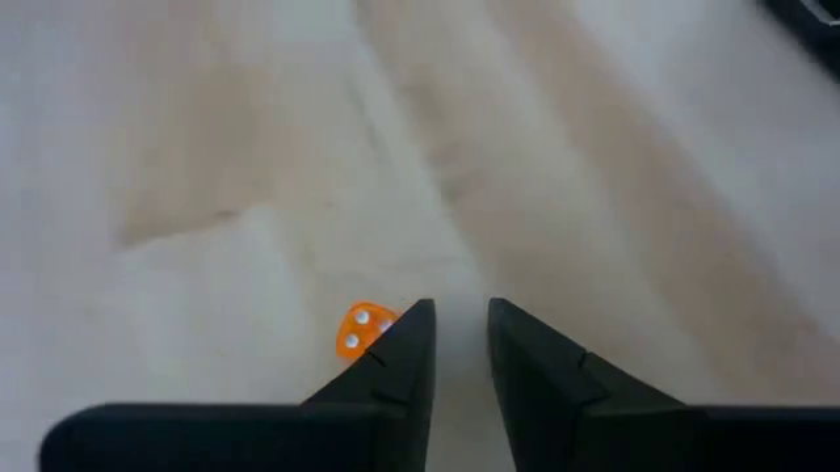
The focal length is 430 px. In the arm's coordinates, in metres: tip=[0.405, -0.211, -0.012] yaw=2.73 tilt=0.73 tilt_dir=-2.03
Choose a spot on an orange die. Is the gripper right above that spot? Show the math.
Orange die: at (369, 319)
Where the gripper would land: (461, 316)
Offset right in the picture ≈ -0.023 m
Offset up in the picture ≈ -0.001 m
Picture right, in the arm's axes = (cos(yaw), sin(yaw)) = (cos(2.73), sin(2.73)) = (-0.916, 0.400)
Picture up, in the arm's axes = (-sin(yaw), cos(yaw)) = (-0.400, -0.916)
Move = offset right × picture right + offset up × picture up = -0.023 × (-0.916, 0.400) + (-0.001) × (-0.400, -0.916) = (0.021, -0.008) m
Target = tip + move = (0.405, -0.211) + (0.021, -0.008) = (0.426, -0.219) m
Length of the move = √(0.021² + (-0.008)²) = 0.022 m
Lined up (within 0.02 m)? 0.022 ≥ 0.02, so no
